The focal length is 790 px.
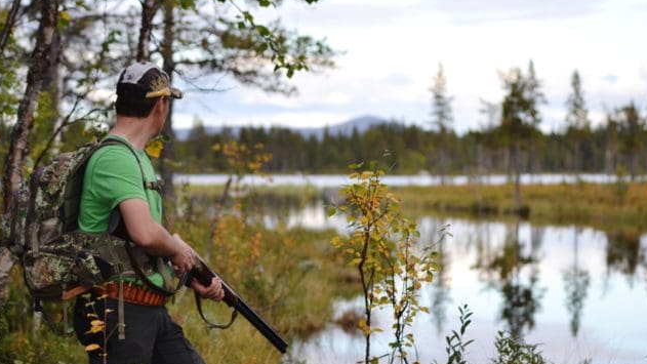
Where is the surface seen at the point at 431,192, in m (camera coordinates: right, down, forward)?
(8.59, 0.82, 62.71)

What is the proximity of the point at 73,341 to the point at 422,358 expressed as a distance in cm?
554

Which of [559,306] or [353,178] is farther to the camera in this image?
[559,306]

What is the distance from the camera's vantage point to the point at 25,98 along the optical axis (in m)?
5.58

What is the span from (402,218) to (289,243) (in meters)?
8.20

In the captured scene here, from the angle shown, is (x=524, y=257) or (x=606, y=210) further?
(x=606, y=210)

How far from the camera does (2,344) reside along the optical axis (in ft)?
17.7

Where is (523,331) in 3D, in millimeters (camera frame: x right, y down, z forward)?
(3302, 2473, 12979)

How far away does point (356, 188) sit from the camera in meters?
4.94

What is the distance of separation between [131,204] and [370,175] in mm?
2060

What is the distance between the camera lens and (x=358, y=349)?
36.5ft

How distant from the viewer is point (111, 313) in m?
3.32

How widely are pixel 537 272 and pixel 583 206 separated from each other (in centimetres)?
2116

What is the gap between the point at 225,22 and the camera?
23.6 ft

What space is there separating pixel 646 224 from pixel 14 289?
31967 millimetres

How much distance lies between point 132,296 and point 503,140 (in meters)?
48.5

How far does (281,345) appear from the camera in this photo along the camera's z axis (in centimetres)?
412

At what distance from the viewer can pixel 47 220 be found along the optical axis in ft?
11.0

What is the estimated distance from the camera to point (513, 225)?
3540 cm

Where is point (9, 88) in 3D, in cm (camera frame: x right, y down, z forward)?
(-293, -87, 736)

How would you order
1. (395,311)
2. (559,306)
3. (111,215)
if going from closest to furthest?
(111,215) → (395,311) → (559,306)

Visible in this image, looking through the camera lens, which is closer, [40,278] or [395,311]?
[40,278]

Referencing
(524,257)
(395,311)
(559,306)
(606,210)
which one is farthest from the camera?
(606,210)
